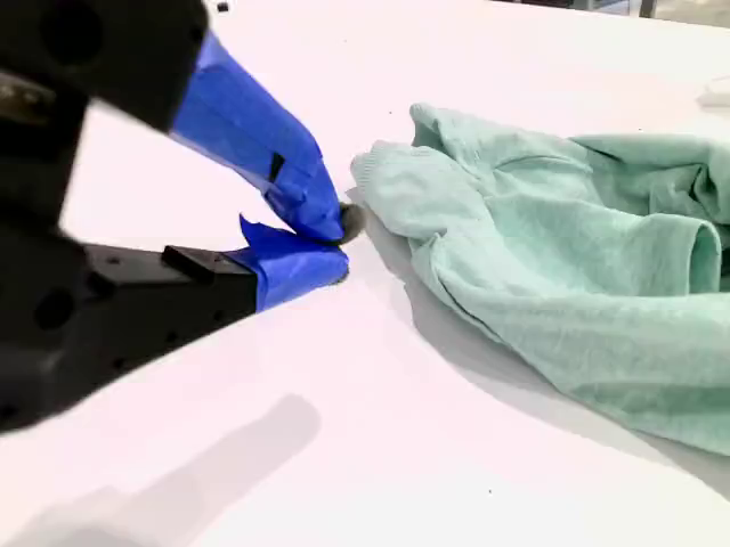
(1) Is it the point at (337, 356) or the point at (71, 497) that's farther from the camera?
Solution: the point at (337, 356)
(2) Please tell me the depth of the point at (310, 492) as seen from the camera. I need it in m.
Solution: 0.123 m
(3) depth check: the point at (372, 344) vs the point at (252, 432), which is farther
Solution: the point at (372, 344)
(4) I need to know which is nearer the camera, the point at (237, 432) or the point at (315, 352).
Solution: the point at (237, 432)
